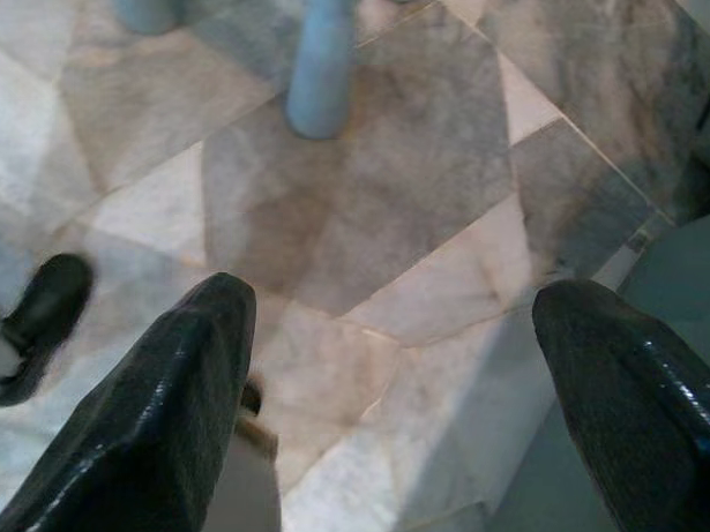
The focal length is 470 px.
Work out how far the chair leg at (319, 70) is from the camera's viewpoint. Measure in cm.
53.7 cm
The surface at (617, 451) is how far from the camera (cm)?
7.2 cm
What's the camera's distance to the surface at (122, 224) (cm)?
62.8 cm
